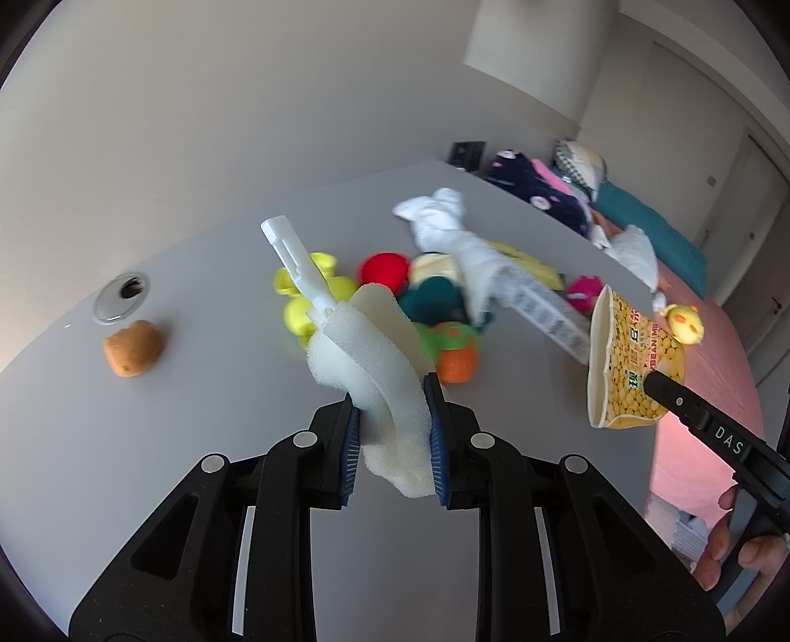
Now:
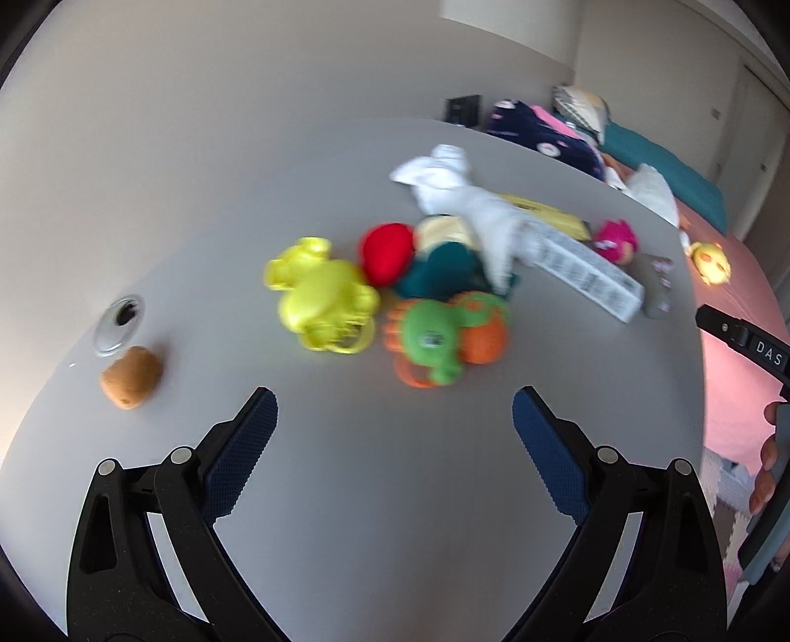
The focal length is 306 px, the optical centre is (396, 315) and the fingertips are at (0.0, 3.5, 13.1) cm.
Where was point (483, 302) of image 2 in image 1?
[460, 331]
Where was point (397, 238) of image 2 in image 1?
[393, 267]
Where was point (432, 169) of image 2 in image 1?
[431, 210]
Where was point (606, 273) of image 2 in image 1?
[573, 321]
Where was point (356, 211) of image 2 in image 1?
[359, 237]
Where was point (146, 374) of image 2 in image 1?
[150, 347]
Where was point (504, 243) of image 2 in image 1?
[485, 284]
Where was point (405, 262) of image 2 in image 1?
[398, 288]
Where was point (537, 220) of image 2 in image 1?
[517, 268]
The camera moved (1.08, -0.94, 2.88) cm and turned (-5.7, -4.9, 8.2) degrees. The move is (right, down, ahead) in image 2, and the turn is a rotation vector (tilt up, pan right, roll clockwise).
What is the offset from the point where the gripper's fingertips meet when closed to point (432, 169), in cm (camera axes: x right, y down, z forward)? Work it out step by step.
In image 1: (431, 210)
Lens distortion: too large to triangulate
Depth by eye ~ 24.5 cm
Right of the camera ~ 3.1 cm
Down from the camera ~ -12.8 cm
Offset = (right, down, depth) - fingertips = (3.1, -12.8, 24.5) - (0.0, 3.5, 13.1) = (3.1, -16.3, 11.4) cm
Between the fingers? no
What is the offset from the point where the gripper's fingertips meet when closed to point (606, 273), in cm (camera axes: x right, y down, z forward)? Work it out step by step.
In image 1: (573, 321)
Lens distortion: too large to triangulate
Depth by eye ~ 20.0 cm
Right of the camera ~ 16.7 cm
Down from the camera ~ -3.4 cm
Offset = (right, down, depth) - fingertips = (16.7, -3.4, 20.0) - (0.0, 3.5, 13.1) = (16.7, -6.9, 6.9) cm
Between the fingers? no
